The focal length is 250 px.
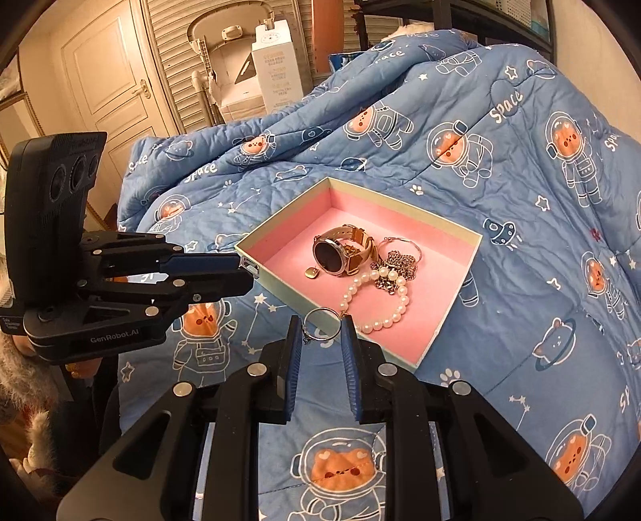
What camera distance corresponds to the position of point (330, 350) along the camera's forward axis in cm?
20.2

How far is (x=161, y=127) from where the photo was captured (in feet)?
5.248

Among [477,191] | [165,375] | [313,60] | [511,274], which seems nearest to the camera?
[165,375]

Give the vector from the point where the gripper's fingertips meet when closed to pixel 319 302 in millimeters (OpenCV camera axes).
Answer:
(-1, 6, 110)

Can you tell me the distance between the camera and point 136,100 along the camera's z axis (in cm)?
132.3

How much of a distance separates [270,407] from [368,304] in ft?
0.573

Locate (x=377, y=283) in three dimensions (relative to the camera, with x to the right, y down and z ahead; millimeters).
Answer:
(57, 24, 240)

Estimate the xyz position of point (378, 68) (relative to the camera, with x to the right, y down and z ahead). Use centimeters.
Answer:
(10.3, -33.3, 32.8)

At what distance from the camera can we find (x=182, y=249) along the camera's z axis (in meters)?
0.153

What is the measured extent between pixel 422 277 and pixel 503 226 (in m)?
0.160

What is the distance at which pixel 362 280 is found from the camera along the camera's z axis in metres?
0.238

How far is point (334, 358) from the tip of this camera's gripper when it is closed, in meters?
0.083

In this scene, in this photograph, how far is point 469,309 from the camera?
0.666ft

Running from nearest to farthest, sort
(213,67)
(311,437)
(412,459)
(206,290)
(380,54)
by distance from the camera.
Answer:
(412,459)
(206,290)
(311,437)
(380,54)
(213,67)

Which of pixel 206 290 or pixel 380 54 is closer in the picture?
pixel 206 290

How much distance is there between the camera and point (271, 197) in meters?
0.368

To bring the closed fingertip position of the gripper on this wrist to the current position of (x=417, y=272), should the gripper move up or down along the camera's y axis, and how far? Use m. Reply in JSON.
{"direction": "up", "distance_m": 0.022}

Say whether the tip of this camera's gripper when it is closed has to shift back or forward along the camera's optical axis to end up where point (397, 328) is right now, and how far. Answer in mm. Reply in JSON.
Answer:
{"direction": "forward", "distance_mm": 79}

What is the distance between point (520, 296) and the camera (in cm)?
19.6

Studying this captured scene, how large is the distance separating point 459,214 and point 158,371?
1.328 ft

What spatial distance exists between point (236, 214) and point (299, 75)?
478 mm

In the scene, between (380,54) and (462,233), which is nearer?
(462,233)

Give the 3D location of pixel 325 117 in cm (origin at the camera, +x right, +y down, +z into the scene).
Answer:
(1.0, -24.5, 37.9)

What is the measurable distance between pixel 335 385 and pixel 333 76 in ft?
1.832

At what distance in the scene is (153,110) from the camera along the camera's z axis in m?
1.463

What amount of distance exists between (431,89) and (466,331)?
0.316 metres

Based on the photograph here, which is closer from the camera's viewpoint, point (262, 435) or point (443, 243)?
point (262, 435)
